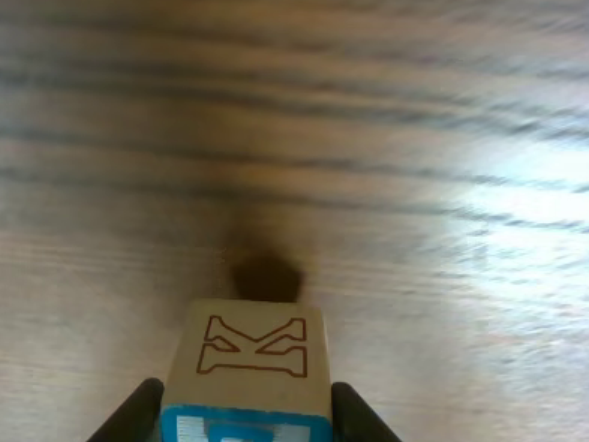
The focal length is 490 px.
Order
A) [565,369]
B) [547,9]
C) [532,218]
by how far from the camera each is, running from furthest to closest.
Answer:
1. [565,369]
2. [532,218]
3. [547,9]

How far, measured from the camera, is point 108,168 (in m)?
0.09

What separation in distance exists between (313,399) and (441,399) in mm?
66

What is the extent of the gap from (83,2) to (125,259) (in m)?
0.06

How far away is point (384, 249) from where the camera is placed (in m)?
0.10

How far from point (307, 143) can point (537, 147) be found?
0.04 m

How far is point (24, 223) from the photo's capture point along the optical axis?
10.1cm

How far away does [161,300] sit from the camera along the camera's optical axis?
115 mm

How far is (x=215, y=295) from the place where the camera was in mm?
114

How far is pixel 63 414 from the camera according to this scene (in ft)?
0.50

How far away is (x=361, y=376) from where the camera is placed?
0.434 ft

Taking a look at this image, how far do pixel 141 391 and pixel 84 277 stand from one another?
40 millimetres

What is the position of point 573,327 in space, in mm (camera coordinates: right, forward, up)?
(63, 116, -24)

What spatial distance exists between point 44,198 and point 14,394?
88mm

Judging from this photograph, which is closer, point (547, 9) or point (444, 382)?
point (547, 9)

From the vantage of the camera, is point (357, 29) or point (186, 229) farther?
point (186, 229)

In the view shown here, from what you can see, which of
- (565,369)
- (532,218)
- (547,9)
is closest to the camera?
(547,9)

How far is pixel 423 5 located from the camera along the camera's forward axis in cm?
7.3

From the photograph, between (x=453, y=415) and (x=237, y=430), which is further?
(x=453, y=415)

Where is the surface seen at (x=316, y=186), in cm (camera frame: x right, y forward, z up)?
(0.4, 9.3, 0.6)

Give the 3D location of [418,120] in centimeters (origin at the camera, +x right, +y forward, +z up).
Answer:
(2.1, 8.4, 1.7)

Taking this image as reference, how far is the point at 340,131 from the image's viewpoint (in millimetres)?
86
